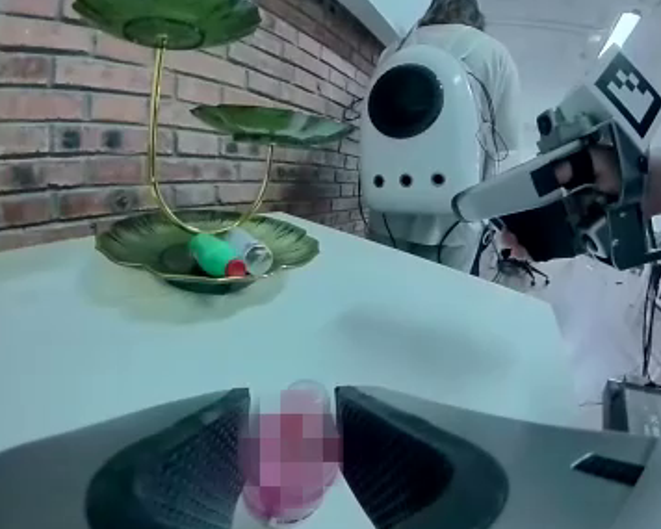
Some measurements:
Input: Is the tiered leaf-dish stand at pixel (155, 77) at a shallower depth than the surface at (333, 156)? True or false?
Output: True
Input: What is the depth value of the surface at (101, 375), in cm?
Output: Roughly 14.0 centimetres
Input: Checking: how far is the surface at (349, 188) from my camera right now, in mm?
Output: Roughly 1203 millimetres
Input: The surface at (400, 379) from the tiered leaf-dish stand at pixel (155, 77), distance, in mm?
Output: Roughly 329 millimetres
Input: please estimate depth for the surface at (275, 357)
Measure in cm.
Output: Roughly 20.3 centimetres
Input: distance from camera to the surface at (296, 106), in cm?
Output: Roughly 77.0 centimetres
